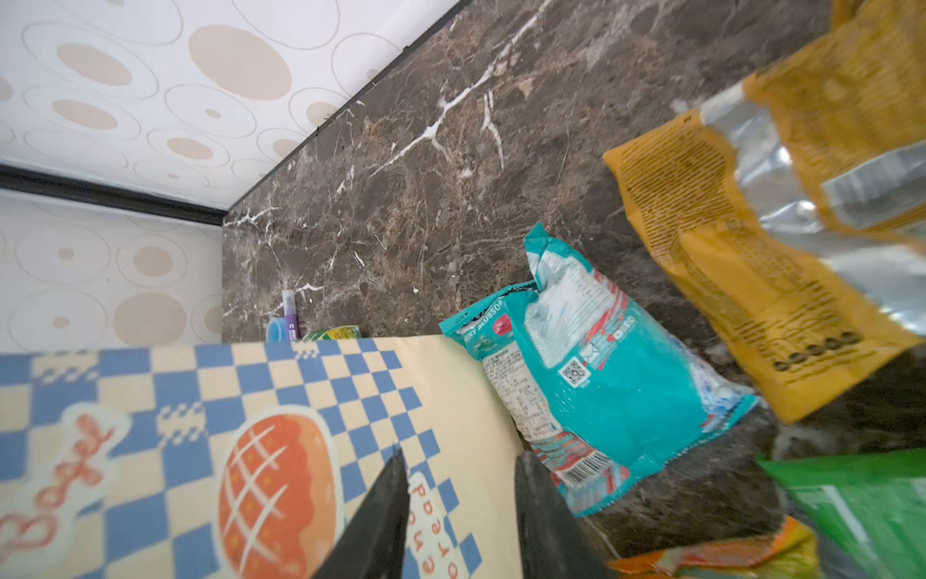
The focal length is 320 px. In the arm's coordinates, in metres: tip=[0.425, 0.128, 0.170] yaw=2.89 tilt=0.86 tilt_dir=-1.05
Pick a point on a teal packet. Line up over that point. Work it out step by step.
Teal packet: pixel (616, 361)
Going straight down, the gripper lands at: (578, 403)
Offset right in the image ≈ 0.018 m
Offset up in the image ≈ 0.021 m
Image right, in the arm's axes = (cos(yaw), sin(yaw)) = (cos(2.89), sin(2.89)) = (-0.969, 0.249)
Image up, in the arm's axes = (-sin(yaw), cos(yaw)) = (-0.249, -0.969)
Move = offset right × image right + offset up × image up = 0.018 × (-0.969, 0.249) + 0.021 × (-0.249, -0.969) = (-0.023, -0.016) m
New position = tip + move = (0.425, 0.128) + (-0.023, -0.016) = (0.402, 0.112) m
Distance to move = √((-0.023)² + (-0.016)²) = 0.028 m
Lined up to begin with (within 0.02 m)? 0.028 ≥ 0.02, so no
